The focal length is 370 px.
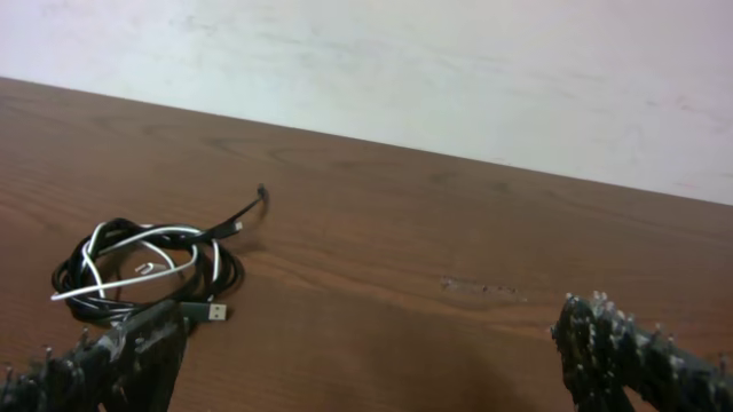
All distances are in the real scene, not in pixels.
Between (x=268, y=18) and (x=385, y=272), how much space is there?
1.408 feet

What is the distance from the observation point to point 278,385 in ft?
0.83

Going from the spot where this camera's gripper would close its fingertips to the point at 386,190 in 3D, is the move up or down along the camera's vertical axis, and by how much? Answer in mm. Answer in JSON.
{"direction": "up", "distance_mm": 53}

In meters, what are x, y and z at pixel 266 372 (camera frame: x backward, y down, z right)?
(-0.259, 0.118, -0.068)

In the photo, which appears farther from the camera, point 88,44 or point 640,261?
point 88,44

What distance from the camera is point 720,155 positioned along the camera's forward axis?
1.759 feet

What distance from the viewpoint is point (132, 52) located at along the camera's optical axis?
622mm

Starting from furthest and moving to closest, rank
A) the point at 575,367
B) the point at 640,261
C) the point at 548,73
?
the point at 548,73 > the point at 640,261 > the point at 575,367

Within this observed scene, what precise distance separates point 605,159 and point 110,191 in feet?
2.24

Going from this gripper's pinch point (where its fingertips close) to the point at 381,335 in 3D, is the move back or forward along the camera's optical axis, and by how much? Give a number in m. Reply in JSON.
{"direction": "forward", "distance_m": 0.201}

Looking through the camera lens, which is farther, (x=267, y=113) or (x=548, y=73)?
(x=267, y=113)

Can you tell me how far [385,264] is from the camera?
0.37 metres

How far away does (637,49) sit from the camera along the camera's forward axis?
49.0cm

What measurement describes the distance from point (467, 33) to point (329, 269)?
0.39 meters

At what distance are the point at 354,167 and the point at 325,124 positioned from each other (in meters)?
0.13

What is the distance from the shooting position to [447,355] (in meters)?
0.29

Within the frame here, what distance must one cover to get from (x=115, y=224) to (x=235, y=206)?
0.399 feet

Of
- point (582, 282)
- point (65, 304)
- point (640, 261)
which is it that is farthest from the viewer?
point (640, 261)

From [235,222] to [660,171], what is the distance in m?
0.62

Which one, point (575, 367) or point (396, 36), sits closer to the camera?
point (575, 367)

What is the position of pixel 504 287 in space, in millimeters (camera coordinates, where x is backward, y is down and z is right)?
(-356, 80, 136)

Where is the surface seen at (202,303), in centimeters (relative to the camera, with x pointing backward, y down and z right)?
(-28.9, 7.8, -12.6)

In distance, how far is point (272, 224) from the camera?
1.322ft

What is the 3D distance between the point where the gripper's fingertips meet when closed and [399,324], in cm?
22.4

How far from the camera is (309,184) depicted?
0.48 metres

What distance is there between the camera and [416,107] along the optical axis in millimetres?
582

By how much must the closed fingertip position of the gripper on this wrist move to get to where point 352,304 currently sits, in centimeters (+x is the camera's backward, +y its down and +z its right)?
(-22.5, 5.2, -0.9)
